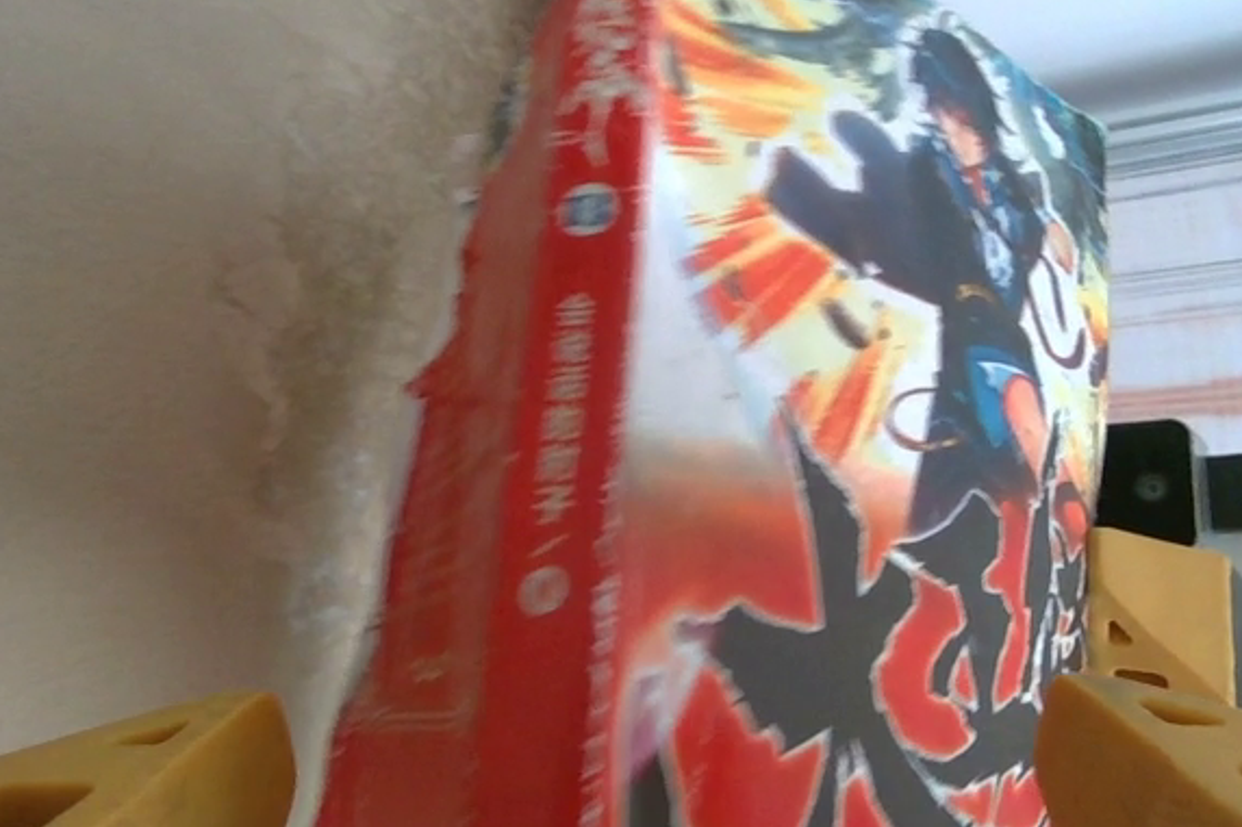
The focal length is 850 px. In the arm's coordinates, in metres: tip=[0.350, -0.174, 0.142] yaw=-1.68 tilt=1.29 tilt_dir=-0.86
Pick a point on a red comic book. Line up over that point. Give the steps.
Red comic book: pixel (726, 630)
Going straight down, the gripper lands at: (651, 717)
Error right in the picture ~ 0.012 m
Error up in the picture ~ 0.010 m
Picture right, in the arm's axes = (cos(yaw), sin(yaw)) = (cos(-1.68), sin(-1.68)) = (-0.109, -0.994)
Picture up, in the arm's axes = (-sin(yaw), cos(yaw)) = (0.994, -0.109)
Move = error right * picture right + error up * picture up = 0.012 * (-0.109, -0.994) + 0.010 * (0.994, -0.109) = (0.009, -0.013) m
Goal = tip + move = (0.350, -0.174) + (0.009, -0.013) = (0.359, -0.187) m
Length of the move = sqrt(0.009**2 + (-0.013)**2) = 0.016 m
Lined up already (within 0.02 m)? 0.016 < 0.02, so yes
